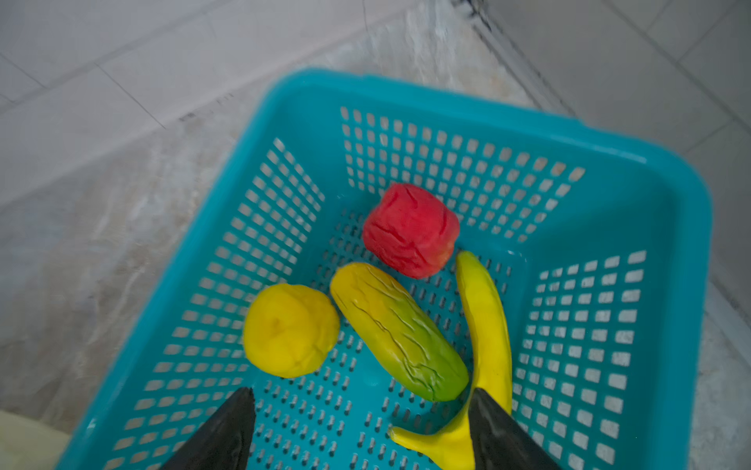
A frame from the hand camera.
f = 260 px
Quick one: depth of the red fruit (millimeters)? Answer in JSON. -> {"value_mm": 189}
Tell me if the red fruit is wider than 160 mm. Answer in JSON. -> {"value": false}
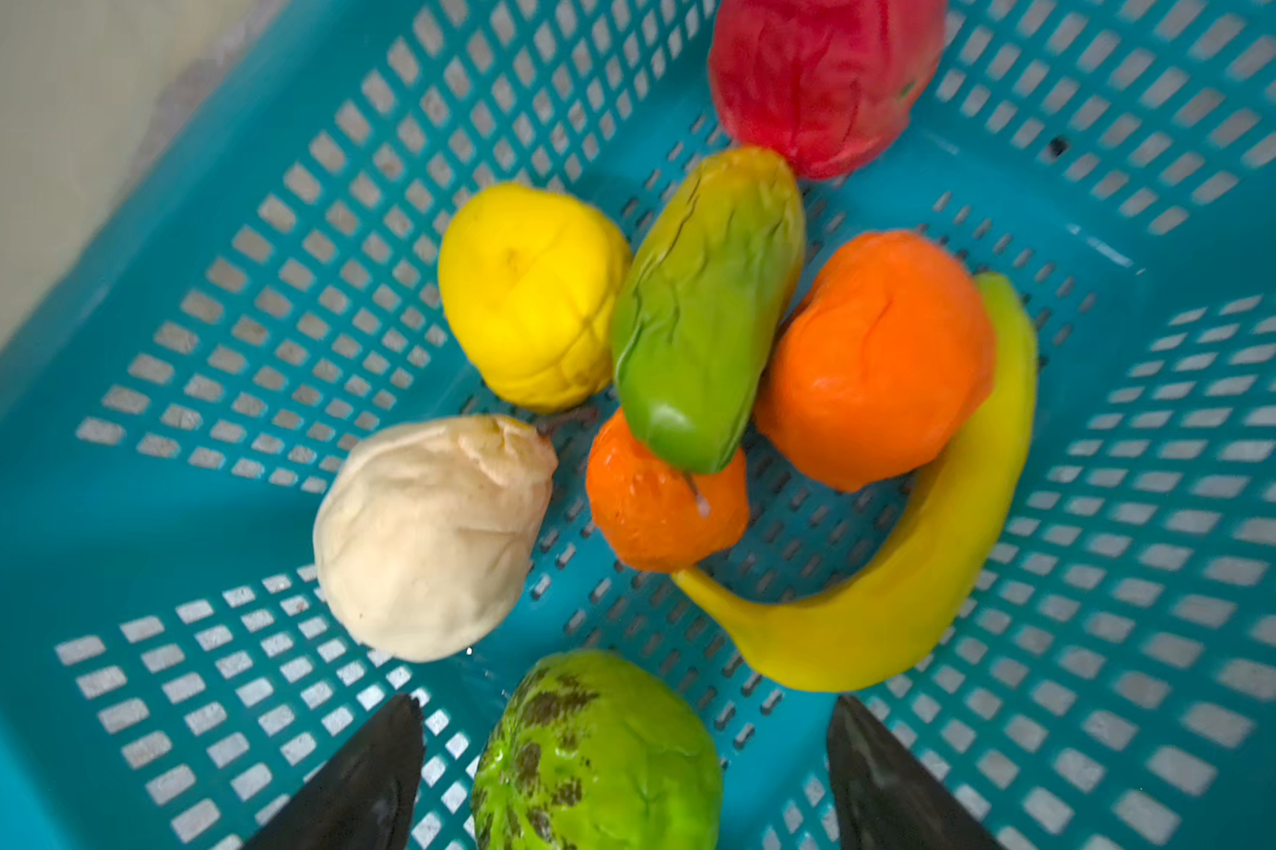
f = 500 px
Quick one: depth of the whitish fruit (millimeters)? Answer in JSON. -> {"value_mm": 143}
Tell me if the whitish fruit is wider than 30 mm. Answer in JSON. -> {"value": true}
